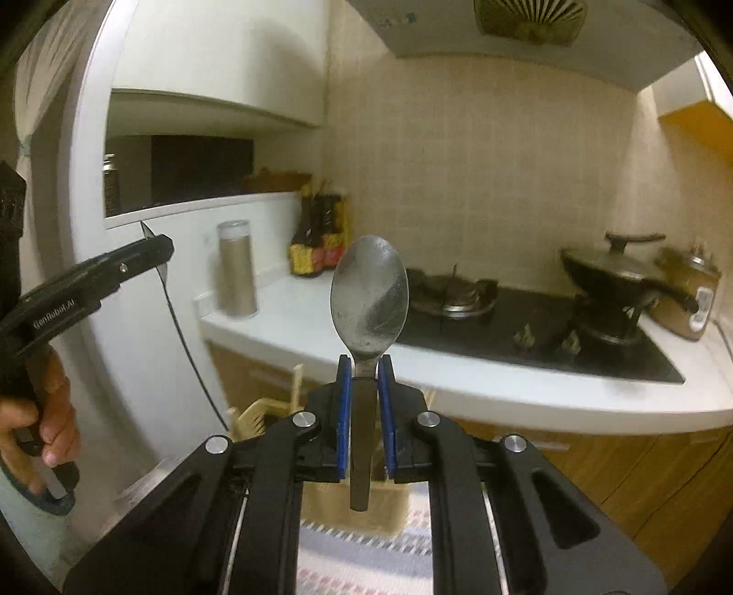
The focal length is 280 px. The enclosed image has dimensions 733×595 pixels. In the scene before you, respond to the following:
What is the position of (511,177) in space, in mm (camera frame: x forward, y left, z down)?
(714, -439, -365)

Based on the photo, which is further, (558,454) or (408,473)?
(558,454)

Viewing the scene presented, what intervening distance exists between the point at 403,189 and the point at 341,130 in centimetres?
31.3

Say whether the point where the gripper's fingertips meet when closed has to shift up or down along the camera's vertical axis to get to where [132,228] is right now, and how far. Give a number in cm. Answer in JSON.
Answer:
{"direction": "up", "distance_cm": 16.3}

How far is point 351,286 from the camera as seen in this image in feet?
0.428

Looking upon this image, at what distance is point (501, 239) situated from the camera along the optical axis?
2.596ft

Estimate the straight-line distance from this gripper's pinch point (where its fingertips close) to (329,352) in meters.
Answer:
0.329

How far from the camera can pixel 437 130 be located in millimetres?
748

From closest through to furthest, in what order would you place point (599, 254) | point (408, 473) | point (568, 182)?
point (408, 473) → point (599, 254) → point (568, 182)

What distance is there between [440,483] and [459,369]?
0.373 meters

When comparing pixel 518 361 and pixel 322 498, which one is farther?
pixel 518 361

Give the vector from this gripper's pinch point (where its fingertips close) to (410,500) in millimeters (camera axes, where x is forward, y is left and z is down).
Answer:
(166, -57, 227)

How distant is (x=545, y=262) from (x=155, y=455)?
3.889ft

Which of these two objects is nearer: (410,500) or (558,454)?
(410,500)

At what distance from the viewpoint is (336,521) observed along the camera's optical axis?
0.819 ft

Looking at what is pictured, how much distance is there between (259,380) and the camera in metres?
0.544

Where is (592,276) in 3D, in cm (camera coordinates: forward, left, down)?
(44.6, -47.1, -4.5)

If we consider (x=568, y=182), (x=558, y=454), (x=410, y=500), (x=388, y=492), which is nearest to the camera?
(x=388, y=492)

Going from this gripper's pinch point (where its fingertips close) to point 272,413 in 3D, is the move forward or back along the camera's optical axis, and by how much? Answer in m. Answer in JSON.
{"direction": "forward", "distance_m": 0.159}

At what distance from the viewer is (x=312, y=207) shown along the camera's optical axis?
2.583 feet

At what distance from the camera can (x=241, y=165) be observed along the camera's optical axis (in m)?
0.958

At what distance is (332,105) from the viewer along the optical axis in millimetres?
832

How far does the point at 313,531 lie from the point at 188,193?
98.2cm

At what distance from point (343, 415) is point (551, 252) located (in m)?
0.899

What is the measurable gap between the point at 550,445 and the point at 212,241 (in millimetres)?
769

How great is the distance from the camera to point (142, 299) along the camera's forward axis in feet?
1.350

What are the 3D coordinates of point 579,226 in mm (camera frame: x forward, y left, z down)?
(671, -664, -224)
